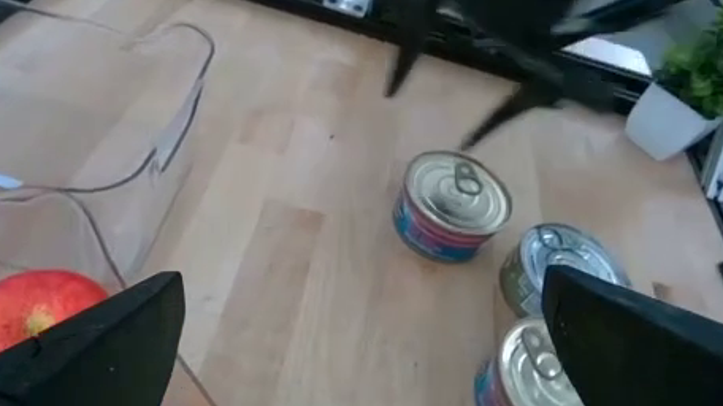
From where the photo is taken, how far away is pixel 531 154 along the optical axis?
20.78 inches

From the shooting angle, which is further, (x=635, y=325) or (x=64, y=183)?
(x=64, y=183)

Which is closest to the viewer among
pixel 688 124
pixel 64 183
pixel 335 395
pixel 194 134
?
pixel 335 395

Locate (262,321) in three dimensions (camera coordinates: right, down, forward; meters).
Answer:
(-0.065, 0.077, 0.331)

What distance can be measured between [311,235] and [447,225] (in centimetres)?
10.0

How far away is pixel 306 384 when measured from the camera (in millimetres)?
313

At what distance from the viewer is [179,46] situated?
0.495m

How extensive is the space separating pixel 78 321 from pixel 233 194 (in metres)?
0.322

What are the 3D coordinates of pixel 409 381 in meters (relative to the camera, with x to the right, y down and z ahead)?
(0.030, 0.114, 0.333)

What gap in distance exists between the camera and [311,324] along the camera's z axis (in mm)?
340

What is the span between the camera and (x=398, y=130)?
1.635 ft

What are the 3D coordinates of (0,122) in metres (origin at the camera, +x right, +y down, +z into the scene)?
(-0.284, -0.063, 0.376)

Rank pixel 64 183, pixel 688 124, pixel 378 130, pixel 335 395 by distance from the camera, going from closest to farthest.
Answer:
pixel 335 395
pixel 64 183
pixel 378 130
pixel 688 124

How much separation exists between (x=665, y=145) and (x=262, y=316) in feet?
1.531

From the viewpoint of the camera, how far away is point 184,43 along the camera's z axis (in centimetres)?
50.1

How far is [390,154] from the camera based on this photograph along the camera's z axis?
472 millimetres

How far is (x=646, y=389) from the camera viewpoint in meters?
0.082

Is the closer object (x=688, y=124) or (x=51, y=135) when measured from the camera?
(x=51, y=135)

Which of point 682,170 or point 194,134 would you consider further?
point 682,170

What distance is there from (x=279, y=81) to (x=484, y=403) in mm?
338

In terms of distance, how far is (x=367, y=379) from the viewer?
1.068ft

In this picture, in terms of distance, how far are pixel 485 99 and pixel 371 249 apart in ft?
0.868

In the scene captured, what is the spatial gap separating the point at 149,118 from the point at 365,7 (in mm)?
295
